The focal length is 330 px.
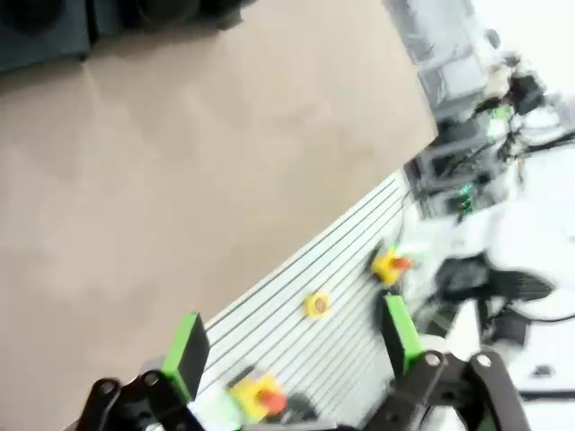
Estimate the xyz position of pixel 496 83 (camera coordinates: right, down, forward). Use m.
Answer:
(1.557, -1.028, 1.956)

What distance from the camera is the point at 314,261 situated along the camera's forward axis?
737 mm

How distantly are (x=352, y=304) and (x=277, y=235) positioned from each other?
0.422m

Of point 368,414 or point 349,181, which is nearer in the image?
point 349,181

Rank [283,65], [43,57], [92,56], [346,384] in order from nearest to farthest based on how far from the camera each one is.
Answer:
[43,57] → [92,56] → [283,65] → [346,384]

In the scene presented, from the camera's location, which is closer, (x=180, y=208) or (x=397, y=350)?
(x=397, y=350)

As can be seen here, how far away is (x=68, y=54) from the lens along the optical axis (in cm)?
25.2

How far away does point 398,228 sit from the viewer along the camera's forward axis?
98.3 cm

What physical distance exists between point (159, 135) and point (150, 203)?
0.290 feet

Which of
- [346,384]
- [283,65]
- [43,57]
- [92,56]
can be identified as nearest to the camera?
[43,57]

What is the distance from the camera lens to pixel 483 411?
0.071 m

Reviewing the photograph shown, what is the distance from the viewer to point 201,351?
129mm

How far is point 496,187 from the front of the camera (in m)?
2.264

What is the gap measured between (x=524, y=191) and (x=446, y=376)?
2950 millimetres

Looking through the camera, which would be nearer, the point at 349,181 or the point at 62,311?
the point at 62,311

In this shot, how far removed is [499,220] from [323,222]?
51.8cm

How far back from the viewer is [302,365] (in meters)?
0.687

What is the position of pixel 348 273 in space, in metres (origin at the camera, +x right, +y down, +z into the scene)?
(0.150, 0.135, 0.817)

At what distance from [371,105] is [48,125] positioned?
0.647m

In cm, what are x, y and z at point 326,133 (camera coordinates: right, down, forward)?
(6.9, -16.3, 59.3)

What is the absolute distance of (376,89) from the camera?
2.408 feet

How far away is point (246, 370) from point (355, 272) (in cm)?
38.7

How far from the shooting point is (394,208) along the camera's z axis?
984 millimetres
